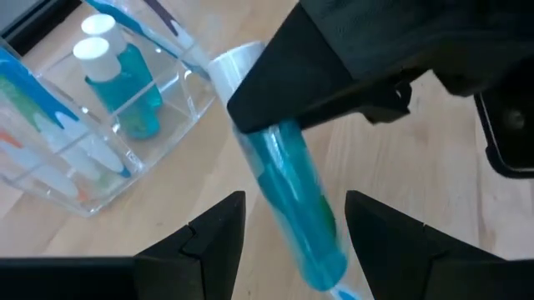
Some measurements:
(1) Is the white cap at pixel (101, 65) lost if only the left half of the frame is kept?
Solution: No.
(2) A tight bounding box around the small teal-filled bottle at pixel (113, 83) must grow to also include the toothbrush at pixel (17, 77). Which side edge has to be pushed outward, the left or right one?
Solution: Left.
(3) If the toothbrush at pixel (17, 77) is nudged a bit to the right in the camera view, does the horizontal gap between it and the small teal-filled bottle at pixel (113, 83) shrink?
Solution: Yes.
